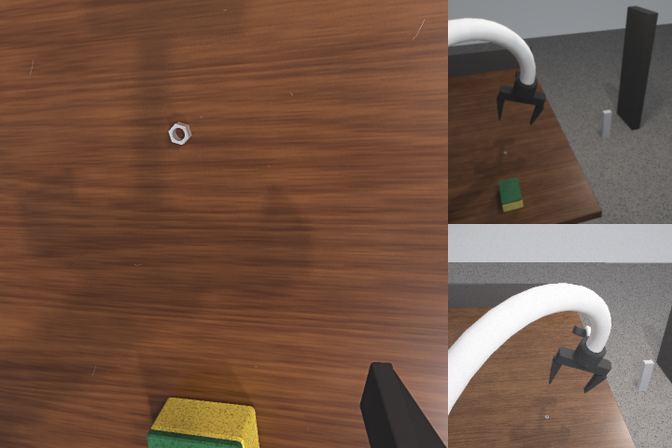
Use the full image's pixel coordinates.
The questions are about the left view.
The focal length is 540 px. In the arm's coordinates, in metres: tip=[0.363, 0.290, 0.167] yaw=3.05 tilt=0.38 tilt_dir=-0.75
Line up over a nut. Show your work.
Nut: at (175, 137)
Spot straight below the gripper: (284, 193)
Gap right in the image: about -0.057 m
Gap up in the image: about 0.025 m
Image right, in the arm's axes = (cos(yaw), sin(yaw)) = (cos(3.05), sin(3.05)) = (-0.996, 0.091)
Image up, in the arm's axes = (-sin(yaw), cos(yaw)) = (-0.091, -0.996)
Move = gap right * image right + gap up * image up = -0.057 * (-0.996, 0.091) + 0.025 * (-0.091, -0.996) = (0.054, -0.030) m
Goal = tip + move = (0.363, 0.290) + (0.054, -0.030) = (0.417, 0.260) m
Distance to move = sqrt(0.054^2 + (-0.030)^2) = 0.062 m
Lined up before moving (within 0.02 m)? 0.062 >= 0.02, so no
